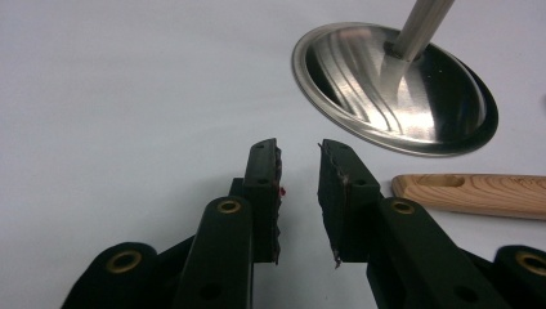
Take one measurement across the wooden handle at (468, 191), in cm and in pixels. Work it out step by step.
True span ≈ 1.8 cm
Opposite edges: (467, 211), (470, 174)
Span in pixels = √((470 - 467)² + (211 - 174)²) = 37 px
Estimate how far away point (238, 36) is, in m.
0.212
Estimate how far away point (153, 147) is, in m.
0.139
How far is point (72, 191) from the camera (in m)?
0.119
